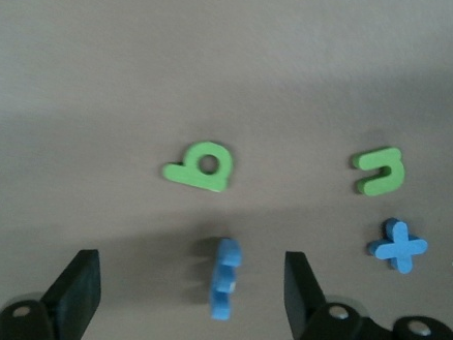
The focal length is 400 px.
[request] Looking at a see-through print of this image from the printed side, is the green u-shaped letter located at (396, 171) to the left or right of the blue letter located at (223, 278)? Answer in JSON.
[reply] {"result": "right"}
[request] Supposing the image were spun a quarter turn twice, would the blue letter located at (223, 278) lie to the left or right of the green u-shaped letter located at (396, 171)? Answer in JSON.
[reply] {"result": "right"}
